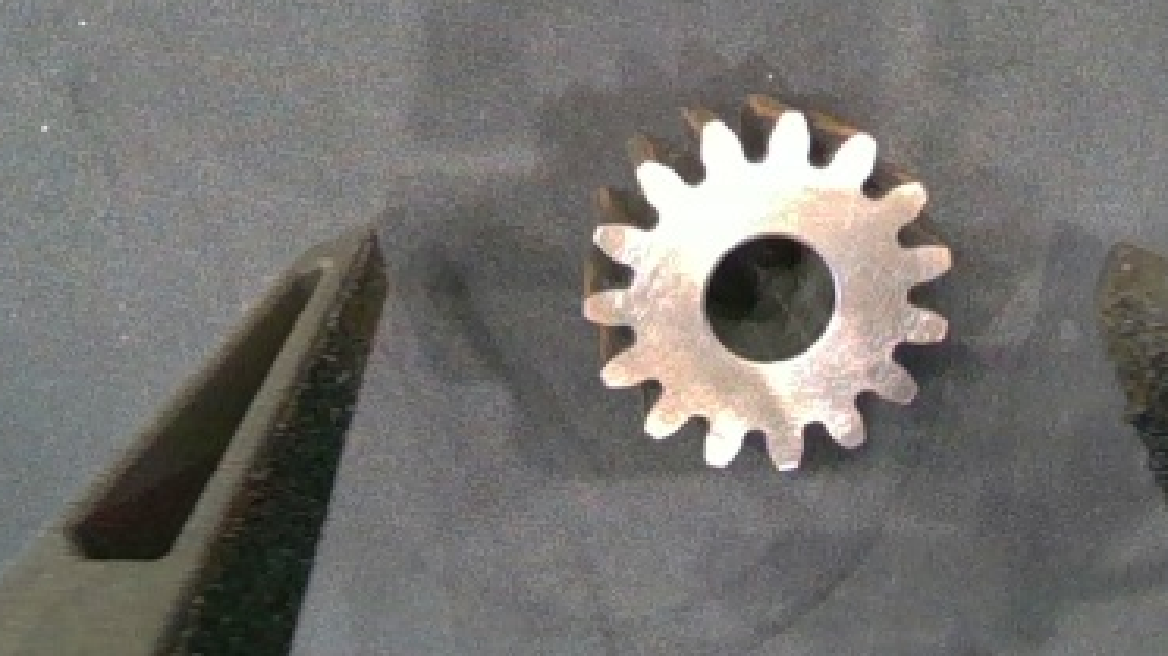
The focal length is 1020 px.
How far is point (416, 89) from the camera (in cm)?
13.3
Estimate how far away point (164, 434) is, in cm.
8.8
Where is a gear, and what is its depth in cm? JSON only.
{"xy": [751, 284], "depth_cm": 13.2}
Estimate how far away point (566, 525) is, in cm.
15.2
